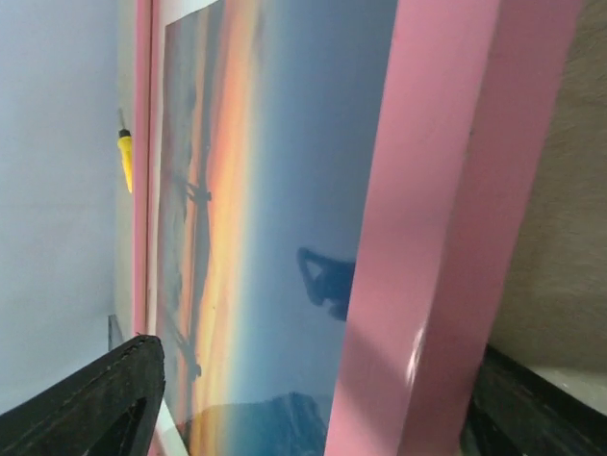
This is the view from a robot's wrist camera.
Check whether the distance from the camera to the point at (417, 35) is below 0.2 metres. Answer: Yes.
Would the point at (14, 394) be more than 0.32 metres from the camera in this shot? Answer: Yes.
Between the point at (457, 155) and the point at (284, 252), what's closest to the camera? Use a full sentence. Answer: Weighing the point at (457, 155) against the point at (284, 252) for camera distance, the nearer is the point at (457, 155).
